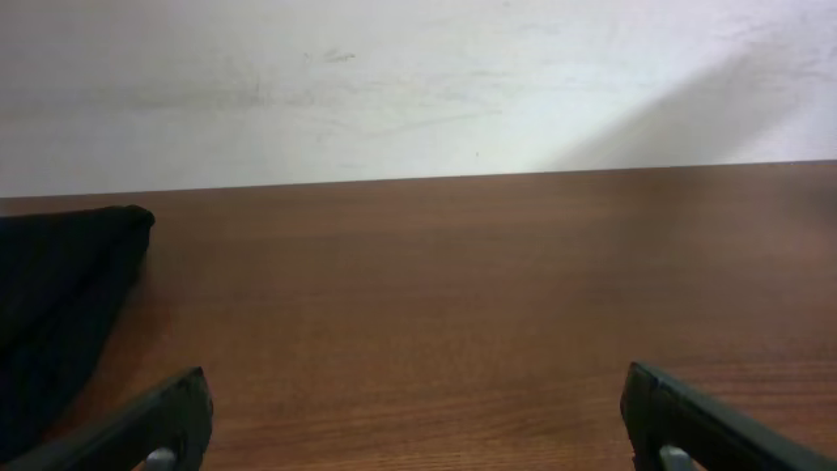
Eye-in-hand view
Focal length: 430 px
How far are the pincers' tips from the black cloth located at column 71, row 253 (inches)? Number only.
14.0

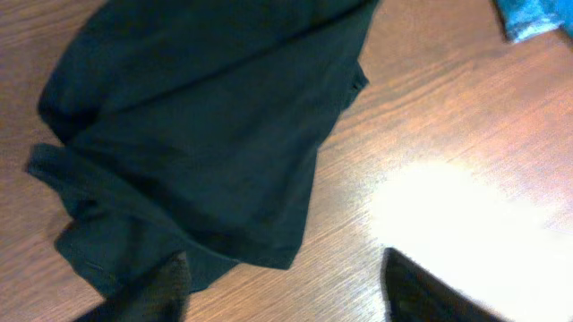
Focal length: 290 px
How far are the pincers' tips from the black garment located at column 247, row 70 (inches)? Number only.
4.9

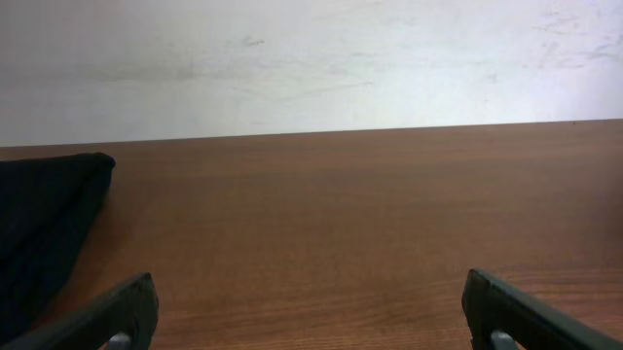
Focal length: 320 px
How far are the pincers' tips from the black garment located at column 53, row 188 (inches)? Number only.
14.0

